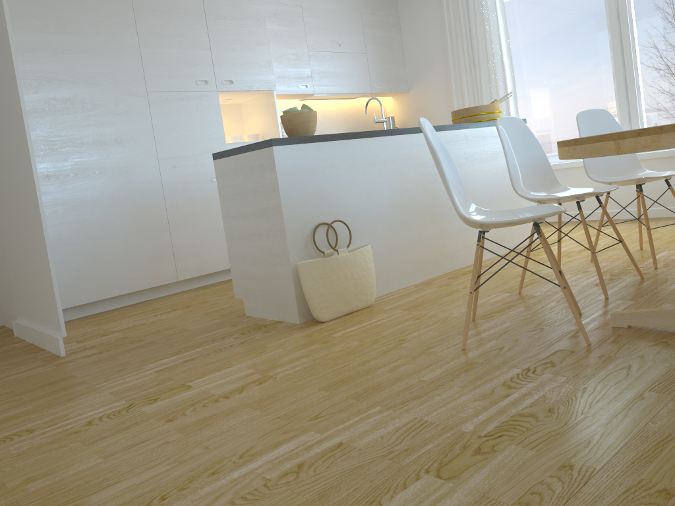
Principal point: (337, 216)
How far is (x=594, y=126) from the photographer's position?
3537mm

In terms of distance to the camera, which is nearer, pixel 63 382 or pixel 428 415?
pixel 428 415

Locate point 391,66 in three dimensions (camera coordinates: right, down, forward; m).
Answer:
(0.60, -1.65, 6.45)

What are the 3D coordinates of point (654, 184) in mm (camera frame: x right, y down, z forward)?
(2625, -260, 4835)

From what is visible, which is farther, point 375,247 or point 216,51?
point 216,51

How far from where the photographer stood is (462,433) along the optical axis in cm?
154

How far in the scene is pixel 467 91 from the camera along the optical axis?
596 centimetres

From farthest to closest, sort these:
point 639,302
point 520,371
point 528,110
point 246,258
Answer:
point 528,110 > point 246,258 > point 639,302 > point 520,371

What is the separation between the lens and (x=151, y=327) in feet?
11.2

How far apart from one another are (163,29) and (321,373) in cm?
333

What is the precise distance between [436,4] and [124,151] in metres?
3.68

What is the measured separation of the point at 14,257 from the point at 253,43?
259cm

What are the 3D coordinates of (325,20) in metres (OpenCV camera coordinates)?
(-0.12, -1.96, 5.84)

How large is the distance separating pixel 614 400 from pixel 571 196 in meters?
1.28

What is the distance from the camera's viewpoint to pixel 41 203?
2.98 m

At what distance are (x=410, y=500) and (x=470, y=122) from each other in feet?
10.2

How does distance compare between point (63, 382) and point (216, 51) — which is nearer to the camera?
point (63, 382)

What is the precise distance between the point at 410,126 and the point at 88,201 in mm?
3789

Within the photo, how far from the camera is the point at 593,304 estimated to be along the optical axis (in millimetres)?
2565

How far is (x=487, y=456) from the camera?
4.59 ft

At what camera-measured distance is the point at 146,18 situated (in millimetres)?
4395

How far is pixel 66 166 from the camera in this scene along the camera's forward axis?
398cm

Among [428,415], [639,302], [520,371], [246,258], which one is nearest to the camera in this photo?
[428,415]
